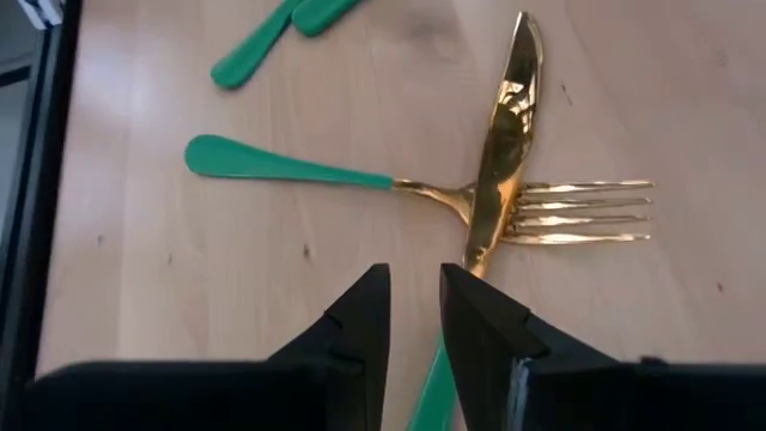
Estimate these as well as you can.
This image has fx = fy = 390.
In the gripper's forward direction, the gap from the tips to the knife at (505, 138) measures 7.1 cm.
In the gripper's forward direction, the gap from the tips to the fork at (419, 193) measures 6.6 cm.
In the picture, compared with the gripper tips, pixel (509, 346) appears lower.
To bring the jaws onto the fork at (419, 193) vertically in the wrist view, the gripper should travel 0.5 cm up.
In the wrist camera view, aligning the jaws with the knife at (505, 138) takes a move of 4.2 cm to the right and 2.8 cm up.
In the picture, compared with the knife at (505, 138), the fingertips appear lower.
